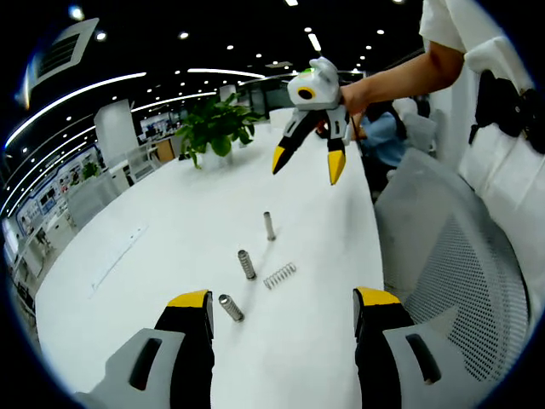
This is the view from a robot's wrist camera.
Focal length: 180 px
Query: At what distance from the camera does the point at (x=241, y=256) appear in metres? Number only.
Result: 0.23
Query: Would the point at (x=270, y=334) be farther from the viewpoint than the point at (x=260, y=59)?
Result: No
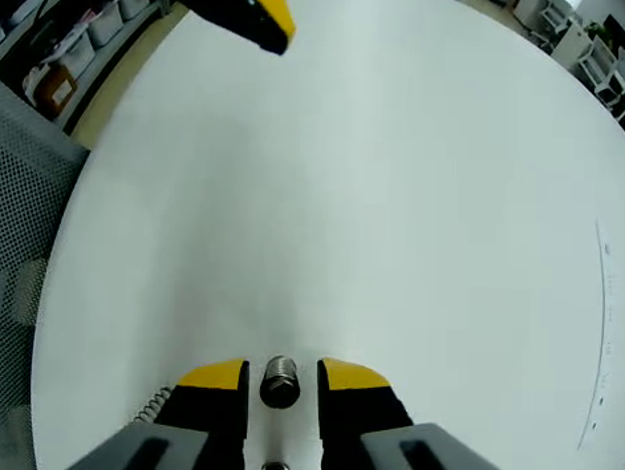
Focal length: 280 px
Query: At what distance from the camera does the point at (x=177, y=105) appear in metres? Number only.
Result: 0.20
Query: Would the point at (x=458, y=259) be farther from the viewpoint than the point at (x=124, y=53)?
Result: No
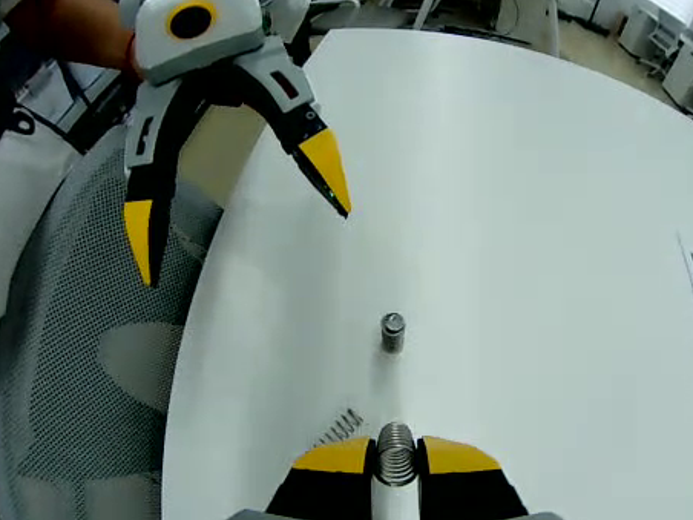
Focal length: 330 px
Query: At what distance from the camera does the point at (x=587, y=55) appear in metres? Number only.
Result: 2.05
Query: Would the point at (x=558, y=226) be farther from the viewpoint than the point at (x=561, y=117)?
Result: No
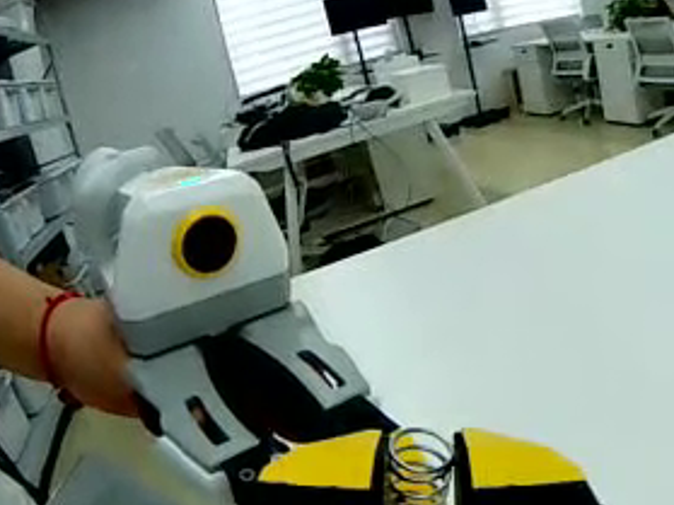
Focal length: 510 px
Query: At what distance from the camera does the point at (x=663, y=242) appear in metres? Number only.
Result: 0.57
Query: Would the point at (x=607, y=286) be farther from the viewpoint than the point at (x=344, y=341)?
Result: No
